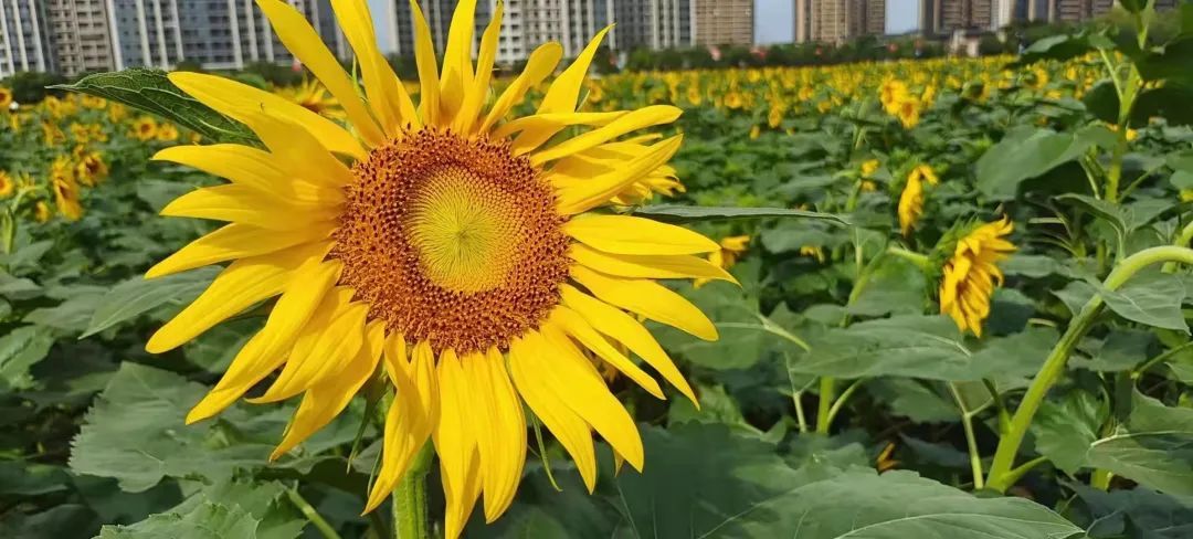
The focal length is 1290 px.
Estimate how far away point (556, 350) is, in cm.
63.9
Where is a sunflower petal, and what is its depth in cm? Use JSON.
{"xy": [234, 294], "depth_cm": 57.1}
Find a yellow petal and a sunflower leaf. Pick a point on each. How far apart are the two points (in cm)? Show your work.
Yellow petal: pixel (267, 102), depth ≈ 57.7 cm
Sunflower leaf: pixel (161, 102), depth ≈ 57.6 cm
Difference across the image ≈ 4.7 cm
Depth difference = 57.7 − 57.6 = 0.1 cm
Distance = √(difference across the image² + depth difference²) = √(4.7² + 0.1²) = 4.7 cm
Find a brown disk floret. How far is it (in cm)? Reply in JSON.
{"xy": [402, 256], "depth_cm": 62.6}
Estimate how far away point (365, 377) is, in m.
0.602
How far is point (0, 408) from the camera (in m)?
1.101
